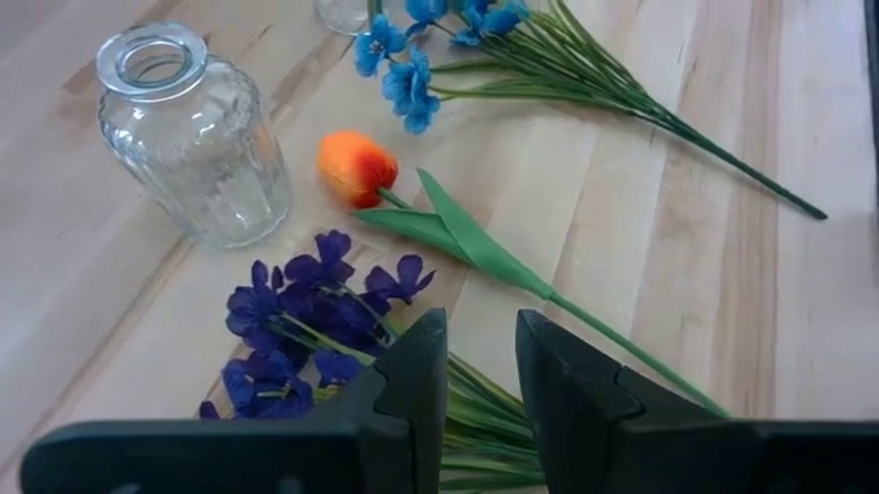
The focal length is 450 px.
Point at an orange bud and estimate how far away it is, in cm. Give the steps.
Location: (355, 165)
Endpoints: (320, 143), (381, 187)
Size in the image = √((381 - 320)² + (187 - 143)²) = 75 px
True size ≈ 3.9 cm
Depth = focal length · true size / size in the image = 450 · 3.9 / 75 = 23.4 cm
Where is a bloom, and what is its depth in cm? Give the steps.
Location: (382, 41)
Endpoints: (356, 67), (395, 28)
Size in the image = √((395 - 356)² + (67 - 28)²) = 55 px
True size ≈ 3.0 cm
Depth = focal length · true size / size in the image = 450 · 3.0 / 55 = 24.5 cm
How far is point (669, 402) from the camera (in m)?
0.06
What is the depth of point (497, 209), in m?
0.25
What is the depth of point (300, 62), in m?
0.29
